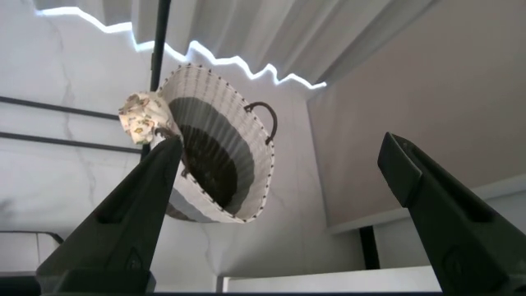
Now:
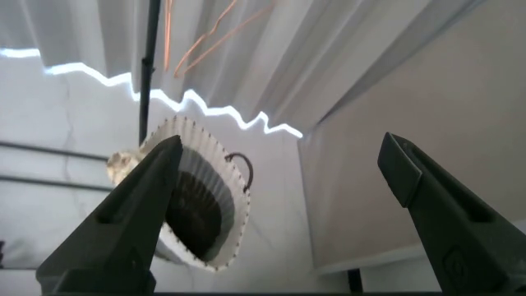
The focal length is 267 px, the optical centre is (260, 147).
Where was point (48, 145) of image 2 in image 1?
[46, 101]
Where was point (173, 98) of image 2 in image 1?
[178, 49]
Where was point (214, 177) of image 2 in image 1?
[230, 132]
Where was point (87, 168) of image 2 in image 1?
[90, 125]
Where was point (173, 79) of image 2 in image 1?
[178, 28]
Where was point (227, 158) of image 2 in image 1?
[247, 108]
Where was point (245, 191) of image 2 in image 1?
[268, 143]
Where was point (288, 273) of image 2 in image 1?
[302, 231]
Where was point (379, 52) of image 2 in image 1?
out of view
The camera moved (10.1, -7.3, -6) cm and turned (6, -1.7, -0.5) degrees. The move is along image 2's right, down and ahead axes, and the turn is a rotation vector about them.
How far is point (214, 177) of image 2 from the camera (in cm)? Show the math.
Same point in image 1: (230, 132)
Lens distortion: small
Without the rotation = (230, 132) rotated by (-6, 1.7, 0.5) degrees = (238, 160)
Parallax in x = 238 - 214 = 24 px
Pixels from centre = 238 - 260 = -22 px
Depth = (focal length · move right - pixels from centre · move ahead) / parallax = (267 · 10.1 - (-22) · (-6)) / 24 = (2696.7 - 132) / 24 = 2564.7 / 24 = 106.9 cm
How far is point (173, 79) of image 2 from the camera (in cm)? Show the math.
Same point in image 1: (178, 28)
Lens distortion: small
Without the rotation = (178, 28) rotated by (-6, 1.7, 0.5) degrees = (191, 60)
Parallax in y = 60 - 79 = -19 px
Pixels from centre = 60 - 147 = -87 px
Depth = (focal length · move down - pixels from centre · move ahead) / parallax = (267 · (-7.3) - (-87) · (-6)) / (-19) = (-1949.1 - 522) / (-19) = -2471.1 / (-19) = 130.1 cm
